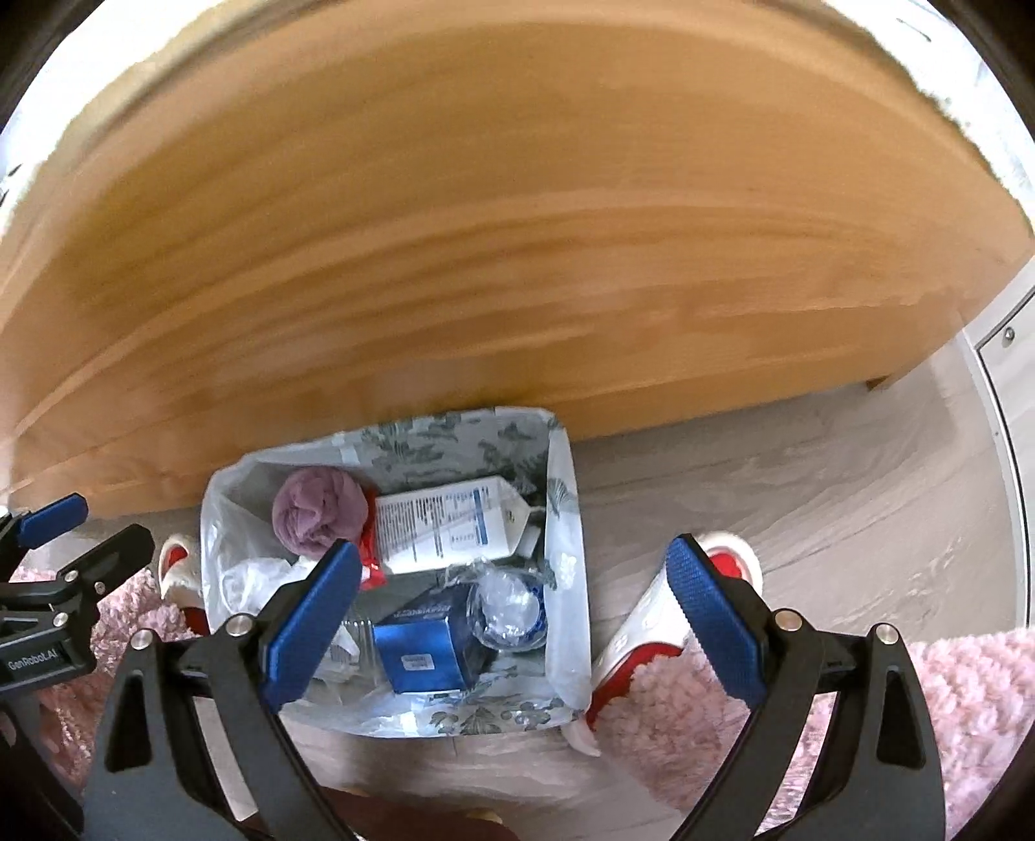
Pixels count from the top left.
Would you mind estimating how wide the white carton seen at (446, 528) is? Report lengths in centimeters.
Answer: about 6.6cm
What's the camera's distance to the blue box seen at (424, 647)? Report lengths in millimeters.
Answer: about 241mm
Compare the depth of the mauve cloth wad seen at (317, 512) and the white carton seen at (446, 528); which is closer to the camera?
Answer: the mauve cloth wad
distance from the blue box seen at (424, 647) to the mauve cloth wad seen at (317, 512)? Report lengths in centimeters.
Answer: about 11.9cm
